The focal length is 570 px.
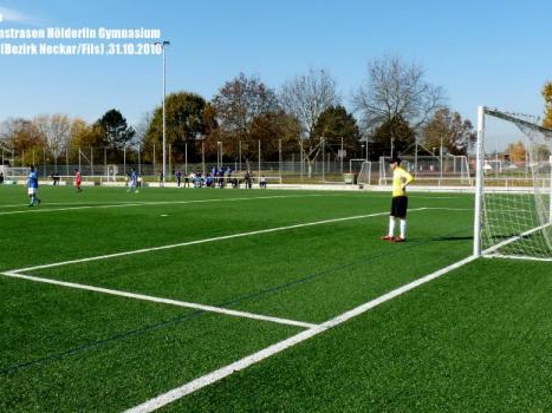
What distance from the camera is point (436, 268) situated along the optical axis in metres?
8.54

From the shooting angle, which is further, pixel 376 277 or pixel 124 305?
pixel 376 277

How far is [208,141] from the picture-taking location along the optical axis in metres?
79.3

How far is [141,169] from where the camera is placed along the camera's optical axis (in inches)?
2834

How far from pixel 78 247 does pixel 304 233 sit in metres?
4.96

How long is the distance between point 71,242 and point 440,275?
7.37 meters

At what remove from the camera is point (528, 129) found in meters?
12.5

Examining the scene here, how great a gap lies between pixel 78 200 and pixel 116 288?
21.0 meters

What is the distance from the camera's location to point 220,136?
77.1m

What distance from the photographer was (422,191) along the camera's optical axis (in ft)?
122

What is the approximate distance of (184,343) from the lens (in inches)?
194

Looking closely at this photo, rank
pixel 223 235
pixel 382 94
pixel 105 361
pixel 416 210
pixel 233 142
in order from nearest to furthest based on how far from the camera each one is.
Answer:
pixel 105 361 < pixel 223 235 < pixel 416 210 < pixel 382 94 < pixel 233 142

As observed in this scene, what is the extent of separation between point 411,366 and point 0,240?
10.0 metres

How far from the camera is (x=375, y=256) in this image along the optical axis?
9.63m

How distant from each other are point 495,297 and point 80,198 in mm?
24635

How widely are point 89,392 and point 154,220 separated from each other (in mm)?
12662

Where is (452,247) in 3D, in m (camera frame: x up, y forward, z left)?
(-0.78, 10.81, -3.36)

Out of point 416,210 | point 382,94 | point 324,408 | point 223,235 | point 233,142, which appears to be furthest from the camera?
point 233,142

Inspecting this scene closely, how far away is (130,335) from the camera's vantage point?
516 centimetres

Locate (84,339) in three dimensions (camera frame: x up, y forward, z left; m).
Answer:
(-1.18, 5.03, 1.71)

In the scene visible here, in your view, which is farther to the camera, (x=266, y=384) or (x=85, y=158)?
(x=85, y=158)

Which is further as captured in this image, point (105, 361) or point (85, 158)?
point (85, 158)

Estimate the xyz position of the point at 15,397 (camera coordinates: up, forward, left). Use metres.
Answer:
(-1.28, 3.79, 1.74)
